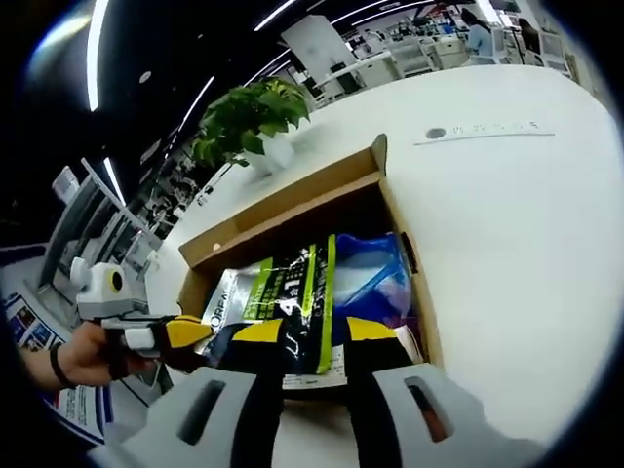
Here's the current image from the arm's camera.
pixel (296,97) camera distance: 49.0 centimetres.
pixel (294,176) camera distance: 48.9 centimetres.
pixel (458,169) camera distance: 21.8 centimetres.
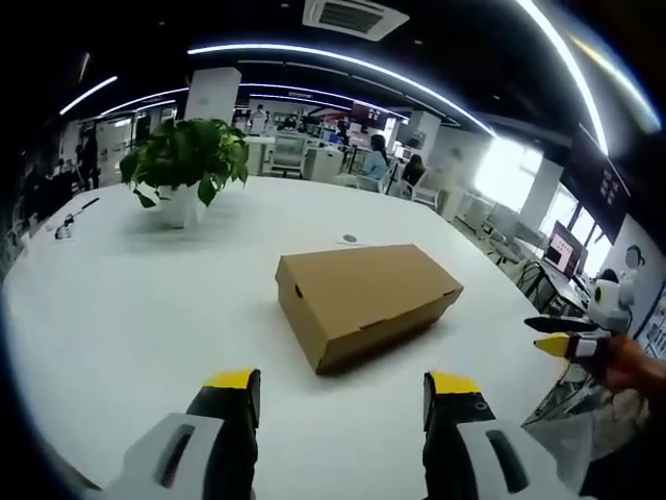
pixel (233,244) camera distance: 46.2 centimetres.
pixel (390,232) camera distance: 72.7 centimetres.
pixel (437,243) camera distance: 77.8 centimetres.
